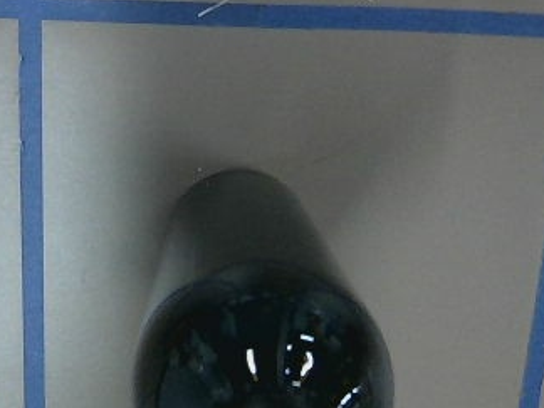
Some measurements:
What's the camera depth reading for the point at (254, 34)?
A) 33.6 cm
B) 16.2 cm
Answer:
A
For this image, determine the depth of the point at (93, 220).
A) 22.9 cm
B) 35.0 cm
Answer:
B
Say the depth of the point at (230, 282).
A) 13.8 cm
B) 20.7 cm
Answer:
B
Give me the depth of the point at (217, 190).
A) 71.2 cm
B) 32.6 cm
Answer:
B
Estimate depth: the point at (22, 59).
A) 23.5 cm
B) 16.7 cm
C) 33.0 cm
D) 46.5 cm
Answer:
C
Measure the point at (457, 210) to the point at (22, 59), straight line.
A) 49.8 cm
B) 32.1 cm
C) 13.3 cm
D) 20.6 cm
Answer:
D
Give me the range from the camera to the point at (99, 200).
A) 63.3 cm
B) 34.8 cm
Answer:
B
